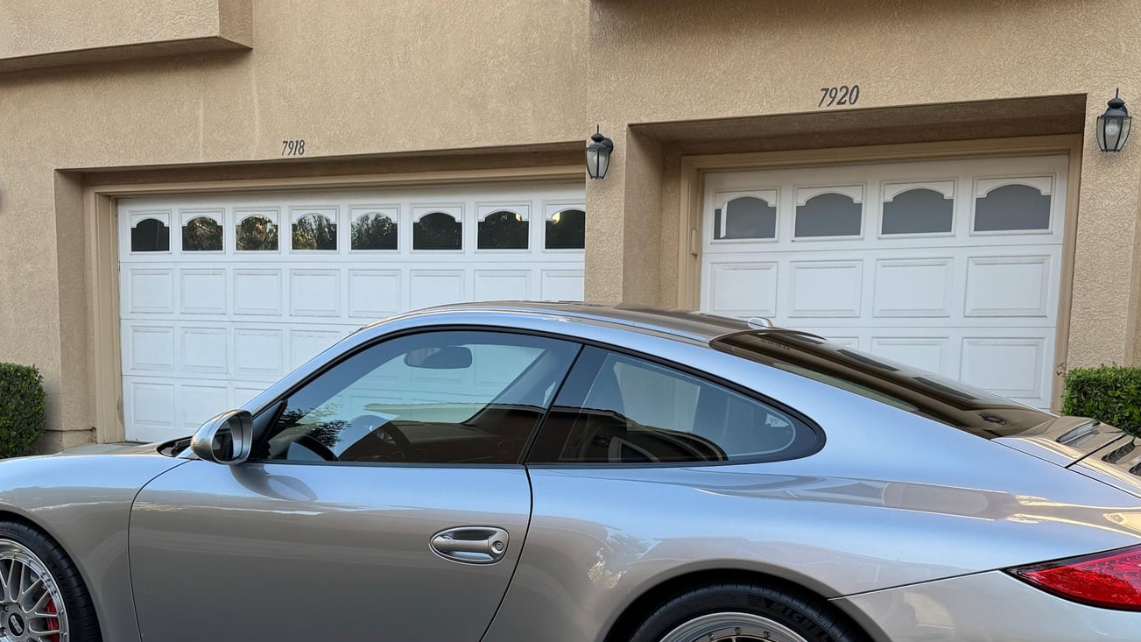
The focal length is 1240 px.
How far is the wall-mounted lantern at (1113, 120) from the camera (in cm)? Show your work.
Opposite edges: (1116, 88), (1116, 152)
Physical size ≈ 41.1 cm
Size in the image = 152 - 88 = 64 px
Distance = focal length × physical size / size in the image = 1240 × 41.1 / 64 = 796.3 cm
